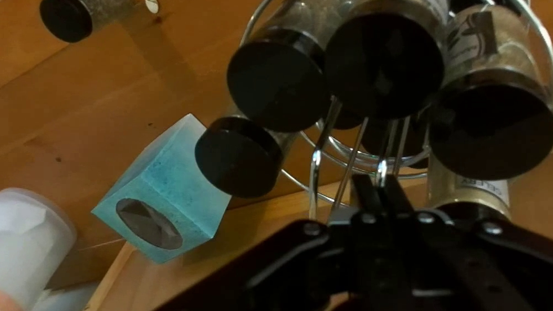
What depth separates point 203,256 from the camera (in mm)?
581

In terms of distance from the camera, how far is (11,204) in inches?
28.30

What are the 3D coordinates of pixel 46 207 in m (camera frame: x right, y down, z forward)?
(-0.401, 0.092, 0.741)

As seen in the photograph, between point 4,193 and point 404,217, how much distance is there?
80.0cm

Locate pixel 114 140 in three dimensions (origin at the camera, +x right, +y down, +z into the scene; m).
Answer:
(-0.233, -0.022, 0.605)

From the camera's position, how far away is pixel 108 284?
66.3 centimetres

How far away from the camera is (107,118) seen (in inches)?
22.88

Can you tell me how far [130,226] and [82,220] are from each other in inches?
11.86

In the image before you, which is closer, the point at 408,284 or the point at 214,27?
the point at 408,284

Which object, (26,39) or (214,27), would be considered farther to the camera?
(26,39)

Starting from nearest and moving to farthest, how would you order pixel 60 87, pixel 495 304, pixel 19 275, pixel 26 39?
pixel 495 304
pixel 26 39
pixel 60 87
pixel 19 275

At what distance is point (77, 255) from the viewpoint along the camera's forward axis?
83.7cm

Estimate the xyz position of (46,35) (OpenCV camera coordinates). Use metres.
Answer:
(-0.283, -0.149, 0.519)

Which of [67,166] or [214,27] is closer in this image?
[214,27]

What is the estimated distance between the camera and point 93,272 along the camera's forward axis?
86.1 cm

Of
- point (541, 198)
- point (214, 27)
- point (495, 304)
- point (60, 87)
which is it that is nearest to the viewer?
point (495, 304)

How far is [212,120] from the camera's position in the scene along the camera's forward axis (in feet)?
1.749

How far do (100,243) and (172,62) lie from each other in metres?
0.452

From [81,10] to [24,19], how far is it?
18.3 centimetres

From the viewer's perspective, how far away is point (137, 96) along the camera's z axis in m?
0.542

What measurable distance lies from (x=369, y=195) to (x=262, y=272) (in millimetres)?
57

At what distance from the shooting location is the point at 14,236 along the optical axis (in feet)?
2.254

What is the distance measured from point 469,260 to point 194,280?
0.501m
